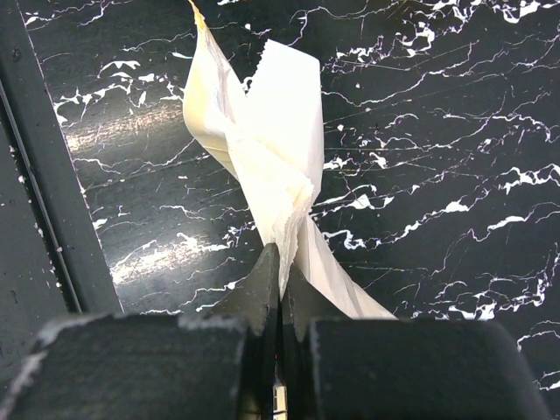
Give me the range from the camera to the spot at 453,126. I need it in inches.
About 14.8 in from the camera.
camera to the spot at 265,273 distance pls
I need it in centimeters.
Somewhere near 11.2 cm.
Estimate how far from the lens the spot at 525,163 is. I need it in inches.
The depth is 15.4 in.
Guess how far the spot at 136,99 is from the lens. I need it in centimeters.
About 32.2 cm.
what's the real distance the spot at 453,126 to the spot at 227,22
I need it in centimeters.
Close to 26.4 cm.
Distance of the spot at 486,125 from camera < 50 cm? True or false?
true
